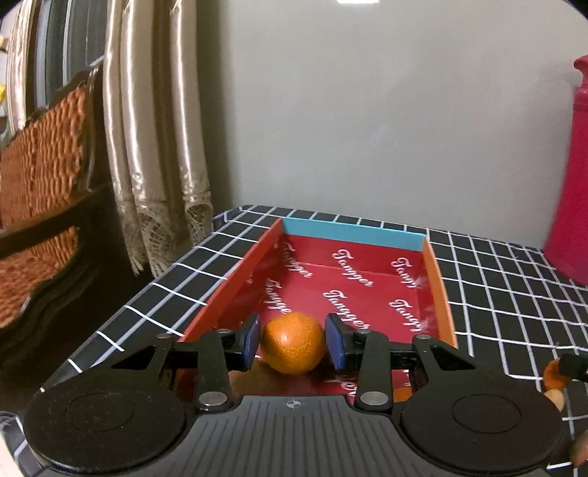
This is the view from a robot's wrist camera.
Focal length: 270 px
Q1. What's the camera depth reading for the red box located at [235, 278]? No need to be exact.
A1. 219 mm

Q2. does point [484, 299] exceed 600 mm in distance from the camera
A2. no

Q3. What's the camera depth reading for point [108, 61]? No need to be exact.
A3. 331 mm

Q4. Compute the depth of the round orange mandarin located at [294, 343] in camera coordinates. No need to be exact.
A4. 137 mm

Q5. Measure the round orange mandarin located at [294, 343] to the red box located at [235, 278], straight line. No need to be exact.
A5. 98 mm

